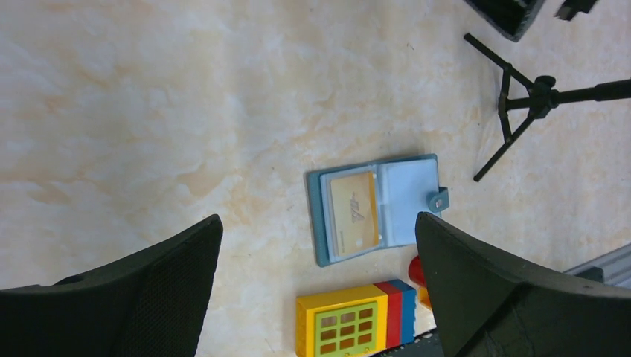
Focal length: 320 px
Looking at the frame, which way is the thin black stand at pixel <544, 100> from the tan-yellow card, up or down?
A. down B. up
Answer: B
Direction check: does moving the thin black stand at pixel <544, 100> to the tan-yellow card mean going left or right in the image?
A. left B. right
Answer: A
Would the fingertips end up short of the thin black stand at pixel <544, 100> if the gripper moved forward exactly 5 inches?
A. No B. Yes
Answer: B
